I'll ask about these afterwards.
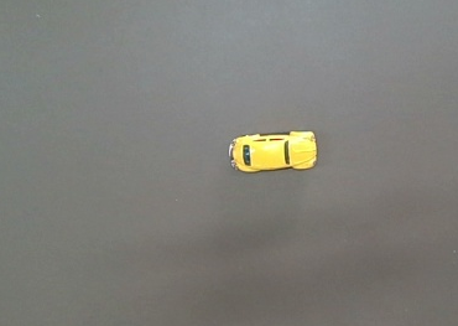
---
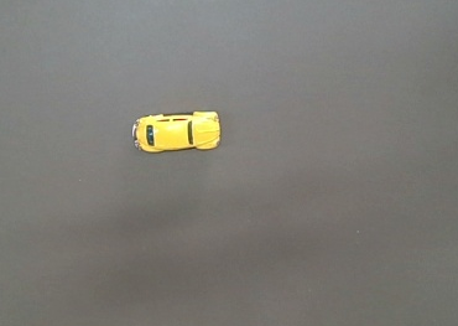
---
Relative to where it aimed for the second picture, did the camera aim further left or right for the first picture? Left.
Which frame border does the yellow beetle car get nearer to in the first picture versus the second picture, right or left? Right.
